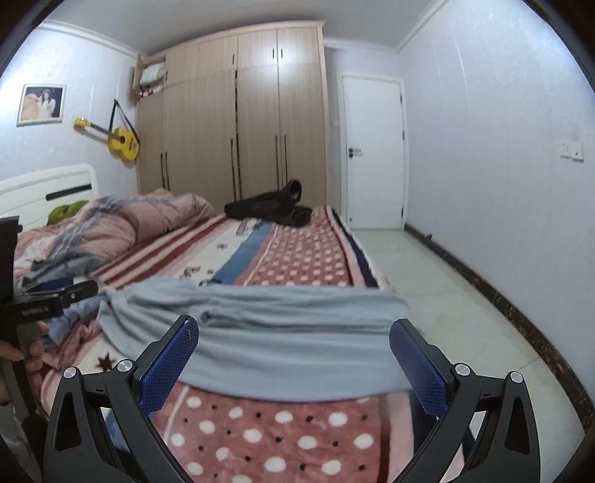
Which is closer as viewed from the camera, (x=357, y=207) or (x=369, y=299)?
(x=369, y=299)

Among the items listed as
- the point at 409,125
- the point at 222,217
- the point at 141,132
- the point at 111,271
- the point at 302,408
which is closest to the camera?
the point at 302,408

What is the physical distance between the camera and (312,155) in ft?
6.686

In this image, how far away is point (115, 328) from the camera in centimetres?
35.1

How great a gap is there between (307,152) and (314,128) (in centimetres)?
24.6

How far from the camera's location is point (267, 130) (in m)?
1.955

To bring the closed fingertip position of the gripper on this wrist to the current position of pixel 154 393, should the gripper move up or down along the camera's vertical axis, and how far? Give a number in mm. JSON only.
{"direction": "down", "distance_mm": 17}

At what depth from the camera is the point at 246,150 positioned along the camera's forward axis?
2.033 meters

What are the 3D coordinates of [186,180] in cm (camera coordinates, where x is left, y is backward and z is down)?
(111.2, -215.2, -76.9)

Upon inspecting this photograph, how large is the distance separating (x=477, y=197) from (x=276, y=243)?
1.599 m

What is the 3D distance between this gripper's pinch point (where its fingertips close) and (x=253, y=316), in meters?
0.269

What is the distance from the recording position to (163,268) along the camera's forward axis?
0.678 m

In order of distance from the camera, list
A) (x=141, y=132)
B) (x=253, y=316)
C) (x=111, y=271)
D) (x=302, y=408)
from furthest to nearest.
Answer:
(x=141, y=132)
(x=111, y=271)
(x=253, y=316)
(x=302, y=408)

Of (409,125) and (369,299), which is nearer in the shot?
(369,299)

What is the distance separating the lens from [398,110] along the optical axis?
7.397ft

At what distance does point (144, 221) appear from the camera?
38.23 inches

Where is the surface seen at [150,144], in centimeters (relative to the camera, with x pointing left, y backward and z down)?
(159.8, -200.6, -122.3)

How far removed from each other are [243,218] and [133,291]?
0.891 m

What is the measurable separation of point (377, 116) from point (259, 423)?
303.2 cm

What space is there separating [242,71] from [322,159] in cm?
124.9

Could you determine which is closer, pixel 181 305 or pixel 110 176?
pixel 181 305

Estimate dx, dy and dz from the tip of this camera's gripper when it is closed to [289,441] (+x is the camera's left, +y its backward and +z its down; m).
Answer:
(0.004, -0.055, 0.167)

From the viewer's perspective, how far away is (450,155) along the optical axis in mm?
1573

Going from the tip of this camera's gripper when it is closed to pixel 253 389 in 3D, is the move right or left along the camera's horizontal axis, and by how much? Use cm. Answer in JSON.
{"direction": "left", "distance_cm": 5.1}

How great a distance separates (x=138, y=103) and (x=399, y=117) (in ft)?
10.532

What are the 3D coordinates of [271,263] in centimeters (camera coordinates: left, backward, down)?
(5.8, -65.6, 3.1)

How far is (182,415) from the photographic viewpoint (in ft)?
0.695
